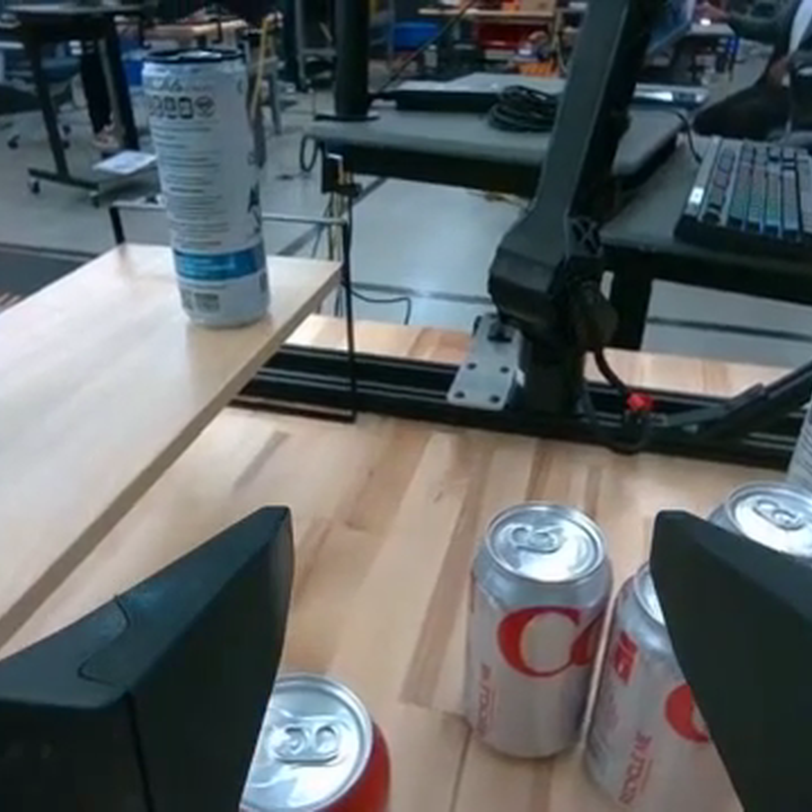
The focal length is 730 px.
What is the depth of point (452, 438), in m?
0.619
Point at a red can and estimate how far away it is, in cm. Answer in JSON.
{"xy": [323, 758], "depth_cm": 24.1}
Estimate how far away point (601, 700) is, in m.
0.336
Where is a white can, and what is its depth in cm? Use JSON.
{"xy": [192, 80], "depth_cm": 39.1}
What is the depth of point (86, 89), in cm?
413.3
